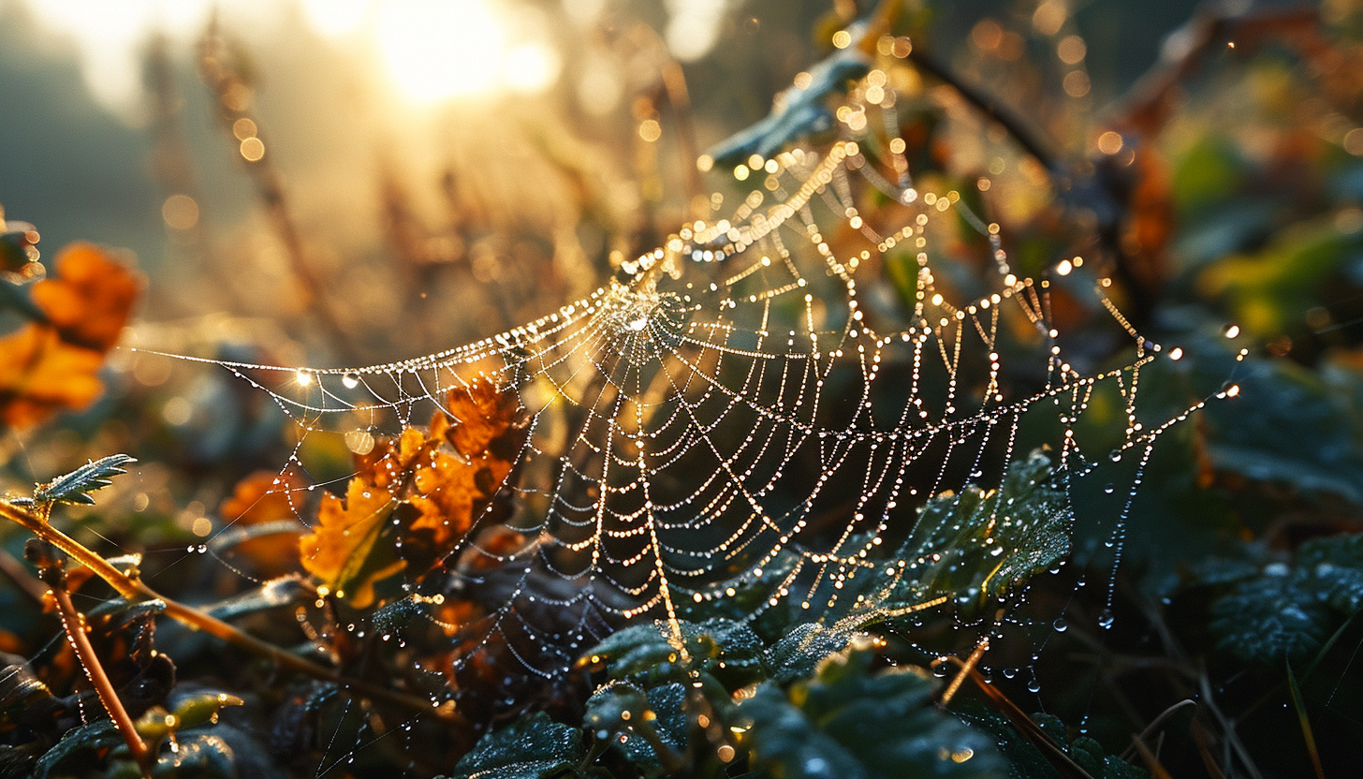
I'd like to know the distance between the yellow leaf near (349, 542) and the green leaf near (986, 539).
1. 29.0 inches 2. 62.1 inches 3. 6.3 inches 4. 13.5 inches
3
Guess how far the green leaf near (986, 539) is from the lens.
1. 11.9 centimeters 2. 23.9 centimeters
2
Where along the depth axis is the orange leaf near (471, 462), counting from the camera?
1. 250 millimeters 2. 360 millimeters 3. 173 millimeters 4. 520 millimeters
1
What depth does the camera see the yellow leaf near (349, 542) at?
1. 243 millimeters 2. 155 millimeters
1
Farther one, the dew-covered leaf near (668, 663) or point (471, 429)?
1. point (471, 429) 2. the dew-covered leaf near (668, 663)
1
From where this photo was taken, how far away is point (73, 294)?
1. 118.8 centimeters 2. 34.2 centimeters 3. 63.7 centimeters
2
